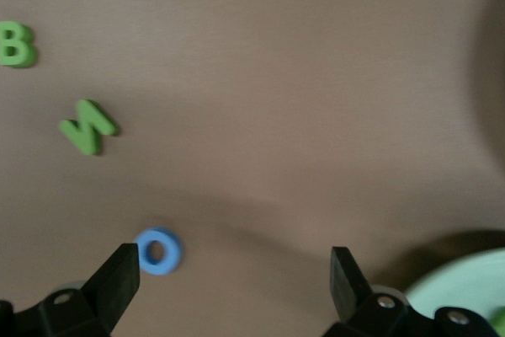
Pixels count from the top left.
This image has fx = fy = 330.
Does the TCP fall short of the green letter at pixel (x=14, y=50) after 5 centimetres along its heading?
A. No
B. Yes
B
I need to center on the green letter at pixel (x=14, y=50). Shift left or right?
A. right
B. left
B
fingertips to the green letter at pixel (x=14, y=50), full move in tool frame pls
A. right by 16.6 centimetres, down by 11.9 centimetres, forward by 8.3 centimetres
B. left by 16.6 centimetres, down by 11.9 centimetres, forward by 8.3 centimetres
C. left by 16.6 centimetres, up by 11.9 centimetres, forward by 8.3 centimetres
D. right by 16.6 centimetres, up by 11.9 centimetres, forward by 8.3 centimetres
C
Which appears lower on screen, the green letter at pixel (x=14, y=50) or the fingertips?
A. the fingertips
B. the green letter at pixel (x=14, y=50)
A
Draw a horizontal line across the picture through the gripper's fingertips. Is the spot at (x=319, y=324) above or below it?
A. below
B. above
A
